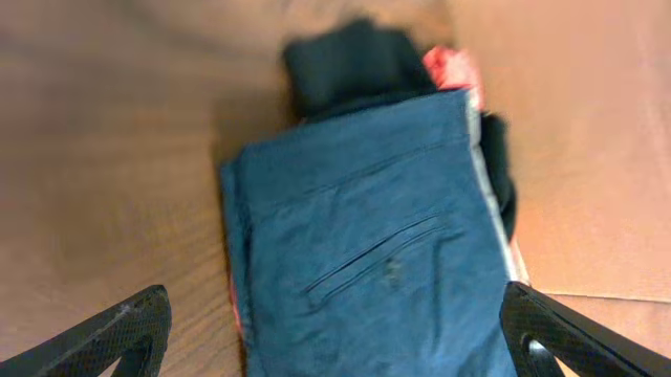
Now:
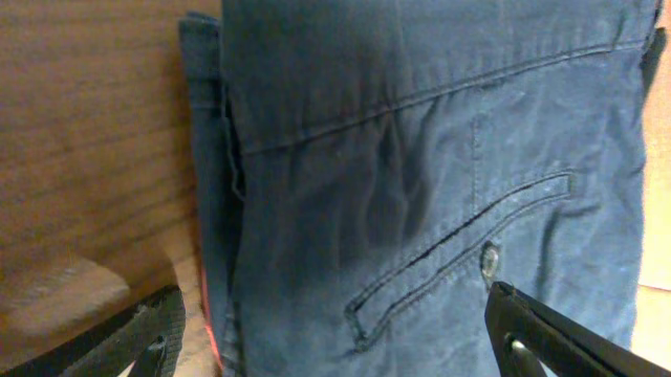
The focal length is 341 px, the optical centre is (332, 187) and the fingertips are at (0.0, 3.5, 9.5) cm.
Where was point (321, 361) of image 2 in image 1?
[290, 317]
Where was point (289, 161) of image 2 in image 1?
[269, 222]
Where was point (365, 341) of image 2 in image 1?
[314, 308]
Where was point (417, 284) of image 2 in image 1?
[344, 280]
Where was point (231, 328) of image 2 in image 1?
[246, 305]
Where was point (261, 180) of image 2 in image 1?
[258, 231]
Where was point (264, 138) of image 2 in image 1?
[259, 212]
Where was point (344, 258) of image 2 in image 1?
[300, 266]
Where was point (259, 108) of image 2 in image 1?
[255, 198]
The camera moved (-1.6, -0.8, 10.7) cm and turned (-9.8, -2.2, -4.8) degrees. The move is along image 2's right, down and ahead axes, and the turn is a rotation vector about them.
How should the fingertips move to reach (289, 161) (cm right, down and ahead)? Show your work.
Same point in image 1: (269, 222)
Lens distortion: small
Without the rotation = (269, 222) rotated by (9.8, 2.2, 4.8) degrees = (282, 159)
Disparity in x = 282 - 289 = -7 px, too small to triangulate
Estimated depth: about 10.2 cm
Right of the camera = (x - centre x) * depth / focal length = (289 - 332) * 10.2 / 341 = -1.3 cm
Down from the camera = (y - centre y) * depth / focal length = (161 - 187) * 10.2 / 341 = -0.8 cm
From the fingertips = (right, down, depth) - fingertips = (-1.3, -0.8, 10.2) - (0.0, 3.5, 9.5) = (-1.3, -4.3, 0.7) cm
Would the fingertips close on that exact spot? no
